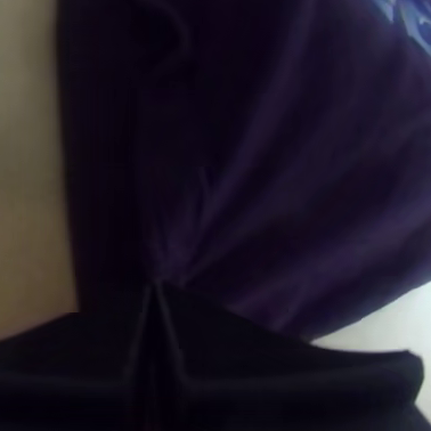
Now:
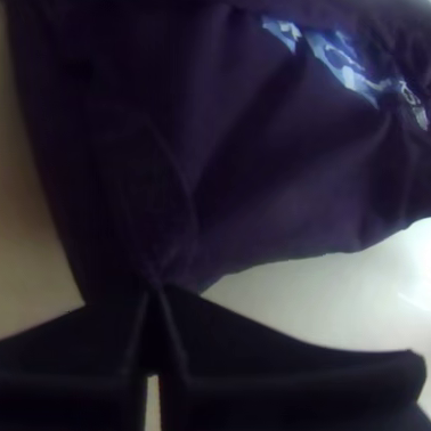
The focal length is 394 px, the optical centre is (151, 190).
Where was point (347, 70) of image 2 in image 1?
out of view
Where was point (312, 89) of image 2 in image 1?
[421, 65]
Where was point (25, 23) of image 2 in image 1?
out of view
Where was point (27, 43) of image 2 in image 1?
out of view
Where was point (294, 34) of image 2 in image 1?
out of view
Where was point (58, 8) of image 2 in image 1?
out of view
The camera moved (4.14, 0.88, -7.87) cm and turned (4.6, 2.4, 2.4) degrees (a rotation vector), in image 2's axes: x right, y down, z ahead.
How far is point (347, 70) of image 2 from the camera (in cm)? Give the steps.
Match in image 1: out of view, so can't triangulate
Depth: about 37.7 cm
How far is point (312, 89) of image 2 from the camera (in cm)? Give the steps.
Match in image 1: (421, 65)
Lens distortion: too large to triangulate
Depth: about 32.7 cm
